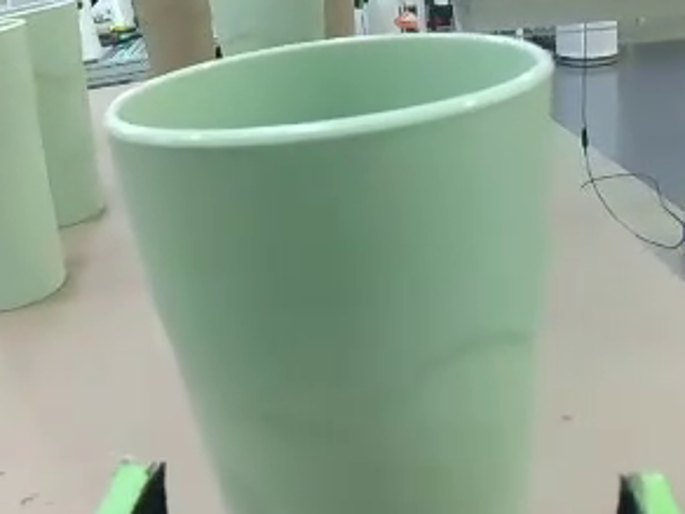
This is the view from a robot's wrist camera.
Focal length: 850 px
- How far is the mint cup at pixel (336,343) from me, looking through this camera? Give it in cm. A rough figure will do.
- roughly 14 centimetres
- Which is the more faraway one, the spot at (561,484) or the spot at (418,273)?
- the spot at (561,484)
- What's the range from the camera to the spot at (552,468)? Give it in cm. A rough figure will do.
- roughly 29 centimetres
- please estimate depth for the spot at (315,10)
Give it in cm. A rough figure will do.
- roughly 59 centimetres
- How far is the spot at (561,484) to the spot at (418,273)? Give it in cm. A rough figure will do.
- roughly 18 centimetres
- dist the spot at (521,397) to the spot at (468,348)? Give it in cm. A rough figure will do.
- roughly 3 centimetres
